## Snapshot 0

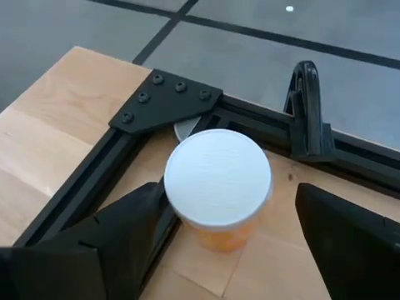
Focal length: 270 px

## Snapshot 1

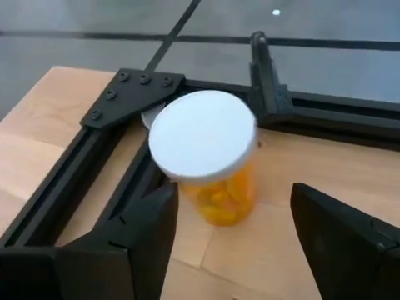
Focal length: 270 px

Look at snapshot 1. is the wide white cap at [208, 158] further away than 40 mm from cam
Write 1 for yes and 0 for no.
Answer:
1
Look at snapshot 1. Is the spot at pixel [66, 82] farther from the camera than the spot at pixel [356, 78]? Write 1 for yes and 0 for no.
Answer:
0
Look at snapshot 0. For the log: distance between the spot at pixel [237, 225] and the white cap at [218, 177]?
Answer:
The real-world distance between the spot at pixel [237, 225] and the white cap at [218, 177] is approximately 21 mm.
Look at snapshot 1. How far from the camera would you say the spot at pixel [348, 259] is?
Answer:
The spot at pixel [348, 259] is at a depth of 69 mm.
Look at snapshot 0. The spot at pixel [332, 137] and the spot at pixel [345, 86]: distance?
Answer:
The direct distance between the spot at pixel [332, 137] and the spot at pixel [345, 86] works out to 1372 mm.
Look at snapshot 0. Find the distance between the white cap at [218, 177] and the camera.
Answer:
The camera is separated from the white cap at [218, 177] by 115 mm.
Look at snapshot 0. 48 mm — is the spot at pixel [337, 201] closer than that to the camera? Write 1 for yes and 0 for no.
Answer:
0
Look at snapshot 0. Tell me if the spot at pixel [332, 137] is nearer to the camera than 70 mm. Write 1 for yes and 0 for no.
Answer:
0
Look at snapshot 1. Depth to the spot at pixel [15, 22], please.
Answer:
The camera depth at the spot at pixel [15, 22] is 2623 mm.
